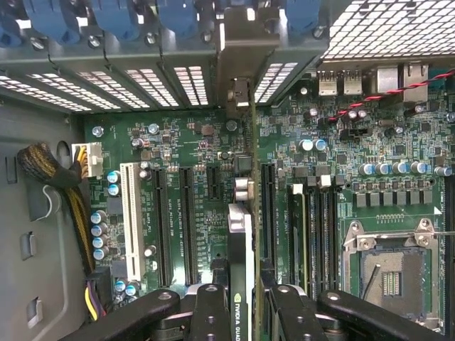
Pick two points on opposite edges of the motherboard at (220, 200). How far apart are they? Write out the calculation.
Actual size ~ 27.5 cm
Edge pixels: (90, 197), (445, 207)
Size in the image = sqrt((445 - 90)**2 + (207 - 197)**2) = 355 px
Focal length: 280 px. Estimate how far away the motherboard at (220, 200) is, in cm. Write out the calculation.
Depth = focal length * actual size / size in the image = 280 * 27.5 / 355 = 21.7 cm
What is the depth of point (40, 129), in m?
0.168
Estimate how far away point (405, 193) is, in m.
0.210
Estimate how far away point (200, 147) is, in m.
0.211
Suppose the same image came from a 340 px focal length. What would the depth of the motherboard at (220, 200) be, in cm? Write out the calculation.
Depth = focal length * actual size / size in the image = 340 * 27.5 / 355 = 26.3 cm
